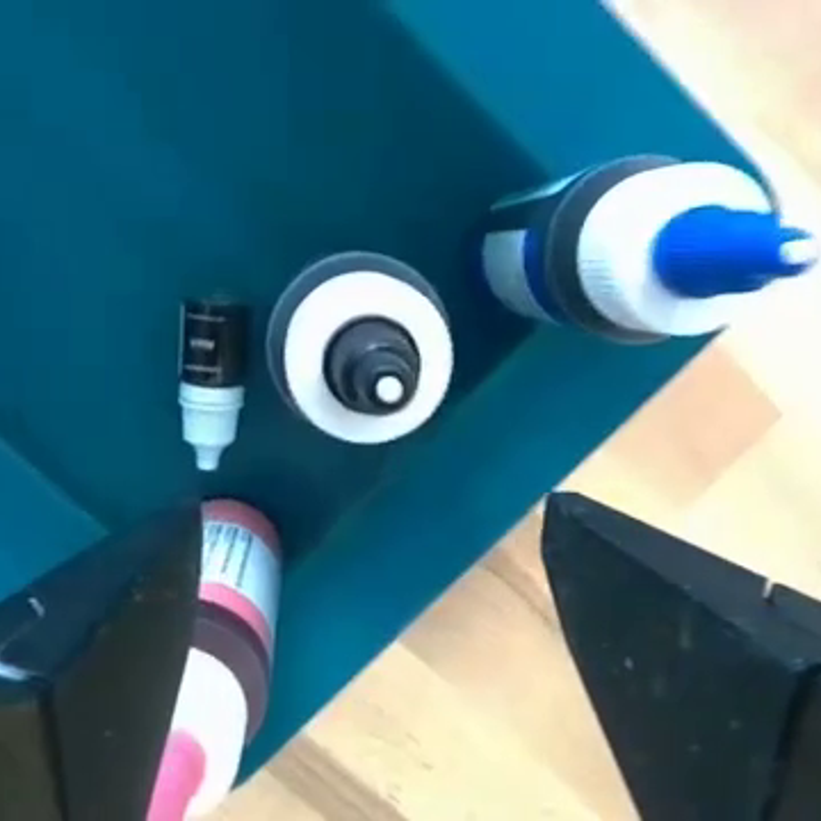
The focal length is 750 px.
fingers to the pink-capped bottle seen at x=233, y=568 forward along the approach axis (inches): 2
required lateral move for the pink-capped bottle seen at x=233, y=568: left
